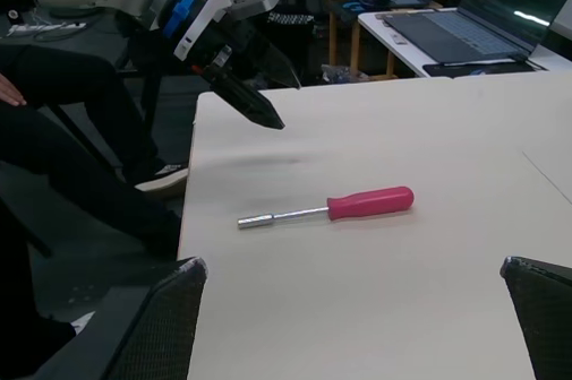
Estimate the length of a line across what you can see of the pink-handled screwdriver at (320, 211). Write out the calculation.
Real size: about 17.2 cm
Edge pixels: (238, 224), (413, 197)
Size in the image = sqrt((413 - 238)^2 + (224 - 197)^2) = 177 px
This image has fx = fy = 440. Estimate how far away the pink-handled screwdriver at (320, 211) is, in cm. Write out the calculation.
Depth = focal length * real size / size in the image = 440 * 17.2 / 177 = 42.8 cm
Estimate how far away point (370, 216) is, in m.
0.43
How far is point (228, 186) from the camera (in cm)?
48.2
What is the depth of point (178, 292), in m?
0.09
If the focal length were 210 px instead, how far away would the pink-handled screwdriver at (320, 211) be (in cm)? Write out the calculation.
Depth = focal length * real size / size in the image = 210 * 17.2 / 177 = 20.4 cm
